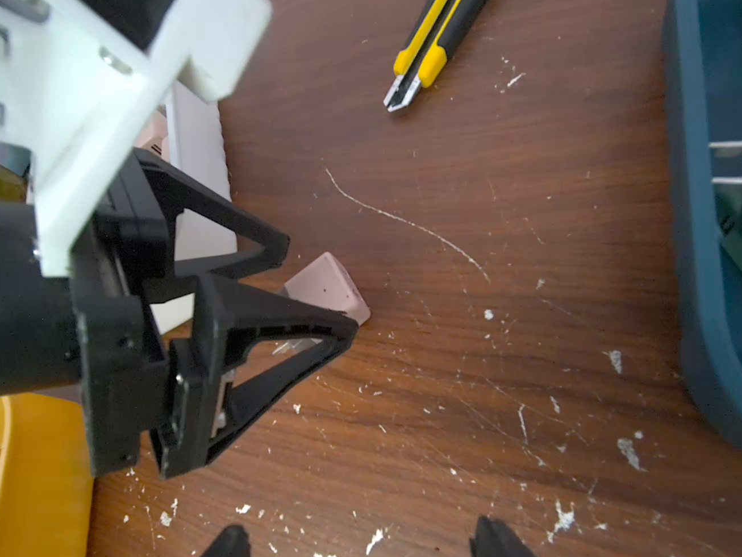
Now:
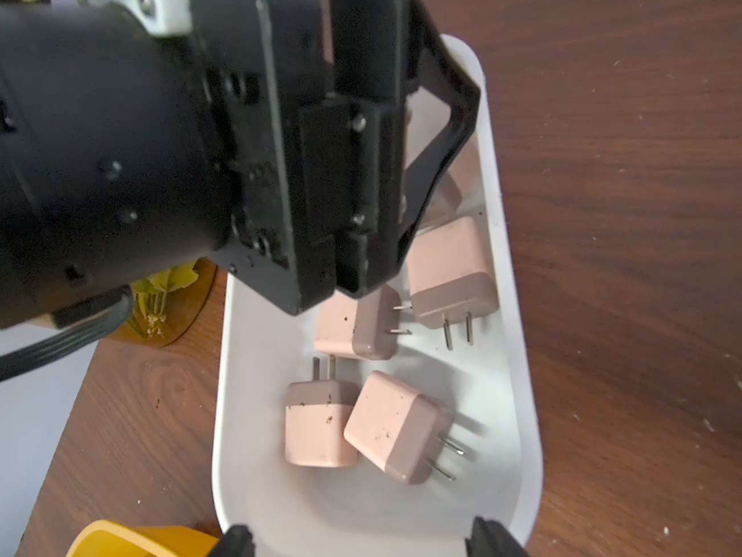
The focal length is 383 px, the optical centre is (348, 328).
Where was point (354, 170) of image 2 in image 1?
moved
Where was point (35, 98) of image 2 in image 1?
moved
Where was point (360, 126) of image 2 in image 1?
moved
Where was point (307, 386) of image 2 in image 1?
hidden
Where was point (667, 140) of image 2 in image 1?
[299, 81]
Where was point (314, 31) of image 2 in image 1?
moved
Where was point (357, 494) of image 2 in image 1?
hidden
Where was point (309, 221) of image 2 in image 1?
moved
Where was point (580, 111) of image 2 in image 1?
[264, 75]
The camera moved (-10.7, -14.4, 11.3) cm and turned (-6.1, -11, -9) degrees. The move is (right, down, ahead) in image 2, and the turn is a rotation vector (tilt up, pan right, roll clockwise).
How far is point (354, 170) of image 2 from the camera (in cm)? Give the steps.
Same point in image 1: it moved, so can't triangulate
Estimated depth ≈ 9.3 cm
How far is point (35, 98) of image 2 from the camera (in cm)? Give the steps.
Same point in image 1: it moved, so can't triangulate
Estimated depth ≈ 6.8 cm
